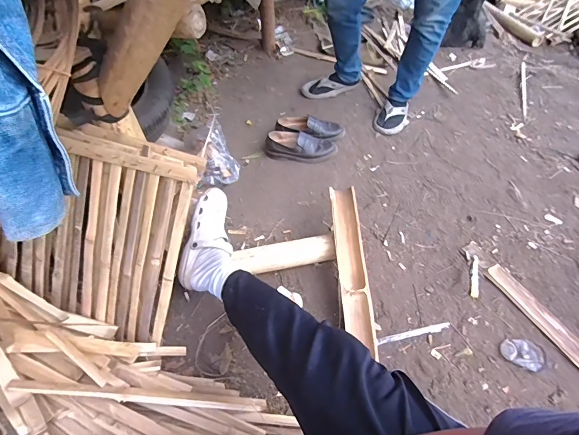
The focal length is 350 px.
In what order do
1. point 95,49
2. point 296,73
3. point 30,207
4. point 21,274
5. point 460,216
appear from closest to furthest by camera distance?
point 30,207 → point 95,49 → point 21,274 → point 460,216 → point 296,73

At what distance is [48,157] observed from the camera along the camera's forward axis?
0.813ft

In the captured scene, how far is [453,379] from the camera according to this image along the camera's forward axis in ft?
2.866

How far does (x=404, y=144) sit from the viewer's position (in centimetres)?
143.6

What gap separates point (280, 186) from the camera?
1272 mm

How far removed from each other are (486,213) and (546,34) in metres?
1.721

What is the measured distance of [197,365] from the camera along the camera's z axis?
0.870 m

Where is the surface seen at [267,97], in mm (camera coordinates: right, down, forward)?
(-99, -536, 1576)

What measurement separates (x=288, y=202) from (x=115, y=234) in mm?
588

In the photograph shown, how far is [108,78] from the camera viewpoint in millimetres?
693

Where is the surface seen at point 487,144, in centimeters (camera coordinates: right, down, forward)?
(82.5, -30.4, 146.6)

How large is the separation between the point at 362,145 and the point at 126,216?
3.146 feet

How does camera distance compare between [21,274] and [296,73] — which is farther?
[296,73]

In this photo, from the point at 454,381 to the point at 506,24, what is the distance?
2389 millimetres

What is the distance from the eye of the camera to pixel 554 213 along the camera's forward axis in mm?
1238

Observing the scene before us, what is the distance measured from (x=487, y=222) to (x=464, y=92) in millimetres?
801

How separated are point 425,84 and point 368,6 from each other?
729 millimetres

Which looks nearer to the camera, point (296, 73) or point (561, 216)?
point (561, 216)

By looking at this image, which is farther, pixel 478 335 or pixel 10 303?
pixel 478 335

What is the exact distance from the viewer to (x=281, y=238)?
3.705 ft

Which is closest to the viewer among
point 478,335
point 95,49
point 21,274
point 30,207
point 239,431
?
point 30,207

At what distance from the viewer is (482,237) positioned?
114.7 cm

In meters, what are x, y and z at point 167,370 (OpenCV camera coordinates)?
(-0.296, 0.371, 0.858)
